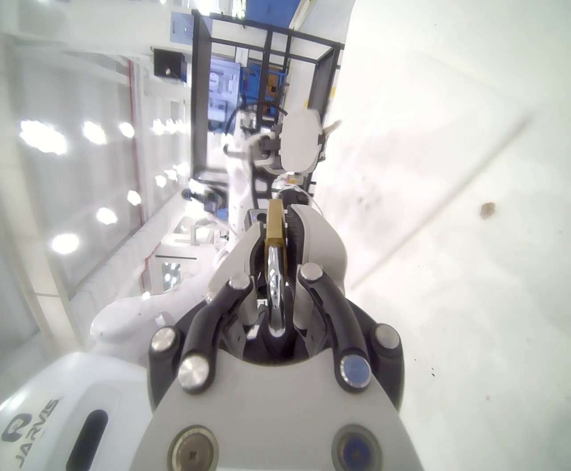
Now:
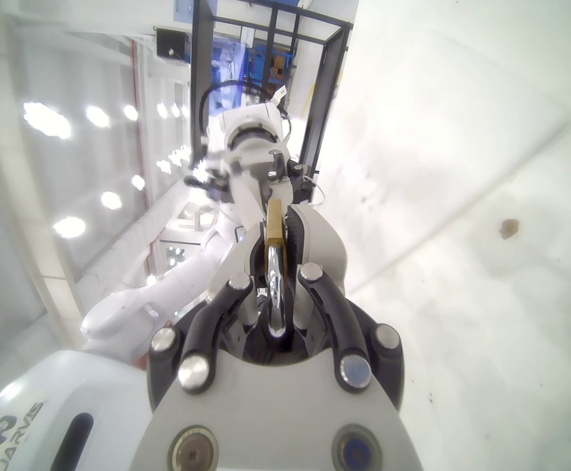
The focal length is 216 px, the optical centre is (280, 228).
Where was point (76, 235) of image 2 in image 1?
[71, 251]
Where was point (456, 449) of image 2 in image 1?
[460, 415]
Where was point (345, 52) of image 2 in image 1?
[336, 70]
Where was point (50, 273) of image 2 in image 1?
[43, 290]
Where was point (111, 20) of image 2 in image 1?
[109, 41]
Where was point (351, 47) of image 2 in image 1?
[343, 66]
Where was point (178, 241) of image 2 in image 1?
[173, 256]
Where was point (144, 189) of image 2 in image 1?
[140, 205]
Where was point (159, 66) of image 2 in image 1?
[155, 85]
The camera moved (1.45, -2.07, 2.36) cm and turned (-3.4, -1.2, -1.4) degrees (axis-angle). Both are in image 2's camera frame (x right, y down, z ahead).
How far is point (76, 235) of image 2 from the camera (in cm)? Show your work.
In image 1: (71, 251)
Lens distortion: too large to triangulate
Depth ≈ 339.3 cm
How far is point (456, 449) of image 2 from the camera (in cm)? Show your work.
In image 1: (460, 415)
Lens distortion: too large to triangulate
Depth ≈ 14.7 cm
